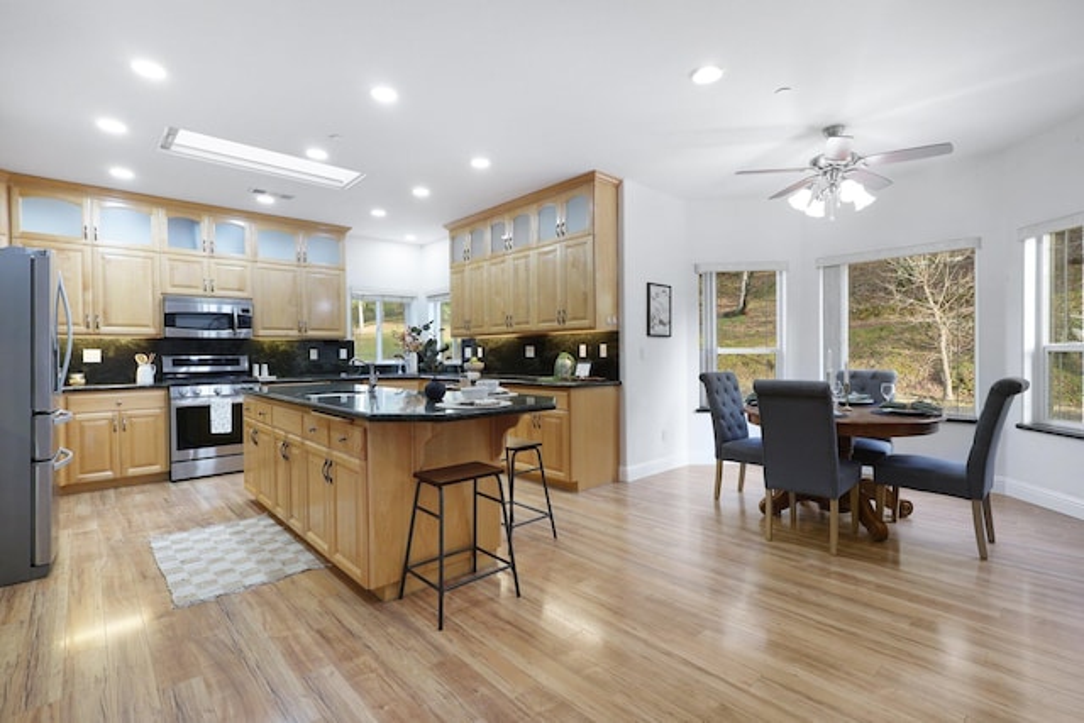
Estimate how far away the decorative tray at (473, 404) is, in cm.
266.0
